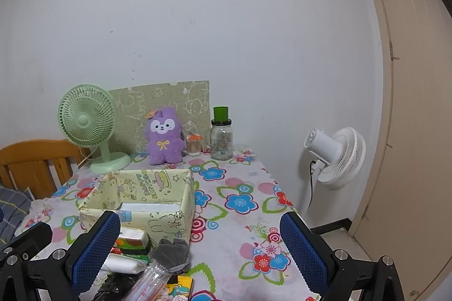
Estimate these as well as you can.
Looking at the image, the yellow cartoon-print fabric box seen at (125, 185) is positioned relative to the purple plush bunny in this vertical direction: down.
The horizontal direction the white fan must move in the image to reach the yellow cartoon-print fabric box seen at (125, 185) is left.
In this photo, the way the white fan must go, left or right, to reach the purple plush bunny is left.
toward the white fan, the camera-relative depth direction for the yellow cartoon-print fabric box seen at (125, 185): farther
the depth move for the yellow cartoon-print fabric box seen at (125, 185) to reach the purple plush bunny, relative to the camera, is farther
